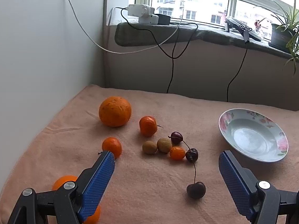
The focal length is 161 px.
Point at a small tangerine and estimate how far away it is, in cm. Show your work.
Pixel: (111, 146)
Opposite edges: (103, 140), (122, 153)
Apparent size = √((122 − 103)² + (153 − 140)²) = 23 px
Real size ≈ 3.8 cm
Distance from the camera = focal length × real size / apparent size = 161 × 3.8 / 23 = 26.6 cm
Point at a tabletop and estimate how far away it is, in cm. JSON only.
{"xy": [160, 218], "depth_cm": 18.2}
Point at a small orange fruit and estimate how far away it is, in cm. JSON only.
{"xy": [176, 153], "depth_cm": 27.3}
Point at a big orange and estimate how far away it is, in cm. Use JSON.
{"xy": [114, 111], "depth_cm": 31.5}
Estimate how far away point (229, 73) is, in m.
0.570
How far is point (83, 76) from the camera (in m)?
0.448
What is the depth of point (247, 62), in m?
0.547
